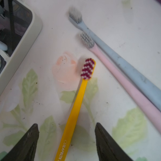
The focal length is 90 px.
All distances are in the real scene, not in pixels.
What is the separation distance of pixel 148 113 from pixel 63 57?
0.115 metres

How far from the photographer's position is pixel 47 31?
0.417 ft

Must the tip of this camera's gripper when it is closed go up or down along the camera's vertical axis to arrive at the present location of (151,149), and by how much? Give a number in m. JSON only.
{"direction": "down", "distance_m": 0.019}

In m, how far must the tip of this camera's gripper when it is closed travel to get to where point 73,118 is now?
0.018

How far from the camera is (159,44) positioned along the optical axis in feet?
0.363

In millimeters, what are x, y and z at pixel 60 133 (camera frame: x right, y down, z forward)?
(-28, 66, 120)

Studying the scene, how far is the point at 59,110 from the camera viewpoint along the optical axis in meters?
0.121

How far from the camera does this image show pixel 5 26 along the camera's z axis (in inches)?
4.59

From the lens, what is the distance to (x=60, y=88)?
12.2cm

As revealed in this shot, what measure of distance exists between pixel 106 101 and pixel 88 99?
22 millimetres

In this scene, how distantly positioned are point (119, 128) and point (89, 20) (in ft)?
0.427

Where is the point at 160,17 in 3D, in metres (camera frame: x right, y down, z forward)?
(0.086, -0.065, 0.111)

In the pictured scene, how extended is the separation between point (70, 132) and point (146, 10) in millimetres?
160

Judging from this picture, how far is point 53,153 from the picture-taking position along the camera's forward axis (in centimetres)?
12.0

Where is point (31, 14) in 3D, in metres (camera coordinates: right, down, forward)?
(-0.066, -0.084, 0.111)

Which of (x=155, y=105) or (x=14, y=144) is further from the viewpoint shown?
(x=14, y=144)

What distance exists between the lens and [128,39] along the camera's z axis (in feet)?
0.375

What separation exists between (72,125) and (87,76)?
0.197 ft

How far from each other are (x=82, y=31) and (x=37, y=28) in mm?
65

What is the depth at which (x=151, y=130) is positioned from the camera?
0.357 feet

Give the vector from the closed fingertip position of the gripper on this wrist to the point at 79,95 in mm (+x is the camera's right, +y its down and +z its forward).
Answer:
(12, -31, 18)

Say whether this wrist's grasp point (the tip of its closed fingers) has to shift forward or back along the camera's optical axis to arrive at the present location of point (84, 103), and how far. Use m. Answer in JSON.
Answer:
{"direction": "forward", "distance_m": 0.022}

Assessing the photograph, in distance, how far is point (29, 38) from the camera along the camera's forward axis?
11.8 cm
